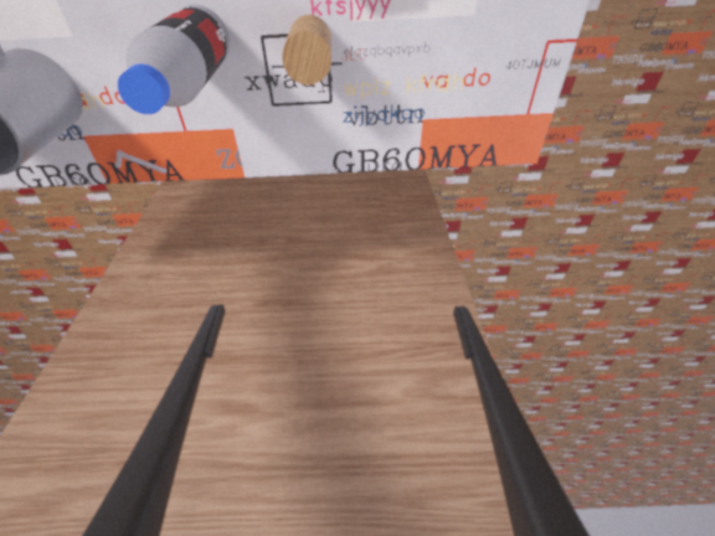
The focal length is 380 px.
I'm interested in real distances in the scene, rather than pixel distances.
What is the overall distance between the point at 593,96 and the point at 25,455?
155.9 cm

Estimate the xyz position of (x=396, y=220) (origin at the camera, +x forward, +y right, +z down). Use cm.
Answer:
(100.4, 10.0, -12.7)

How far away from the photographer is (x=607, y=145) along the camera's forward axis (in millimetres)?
1262

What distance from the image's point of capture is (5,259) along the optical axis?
146.0 cm

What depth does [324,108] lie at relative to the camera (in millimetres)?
421

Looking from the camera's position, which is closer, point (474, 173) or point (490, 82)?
point (490, 82)

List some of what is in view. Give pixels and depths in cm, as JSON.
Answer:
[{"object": "cylinder", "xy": [308, 50], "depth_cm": 31.6}, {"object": "mug", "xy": [4, 88], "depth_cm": 31.3}, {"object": "bottle", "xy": [173, 60], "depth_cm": 26.6}, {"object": "hex key", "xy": [135, 160], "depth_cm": 44.5}]

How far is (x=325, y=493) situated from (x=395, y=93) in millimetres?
528

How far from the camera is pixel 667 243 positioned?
1573 mm

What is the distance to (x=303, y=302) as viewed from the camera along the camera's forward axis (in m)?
0.80

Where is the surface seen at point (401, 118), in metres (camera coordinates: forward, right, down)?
(0.434, 0.049, -0.171)

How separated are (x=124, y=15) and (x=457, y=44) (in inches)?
12.76

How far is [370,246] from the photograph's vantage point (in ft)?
3.05

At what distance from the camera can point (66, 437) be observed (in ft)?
1.97

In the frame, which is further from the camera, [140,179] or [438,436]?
[438,436]

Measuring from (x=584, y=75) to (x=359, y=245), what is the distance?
32.65 inches

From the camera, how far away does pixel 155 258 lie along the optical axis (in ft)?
2.98

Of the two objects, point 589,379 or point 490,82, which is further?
point 589,379
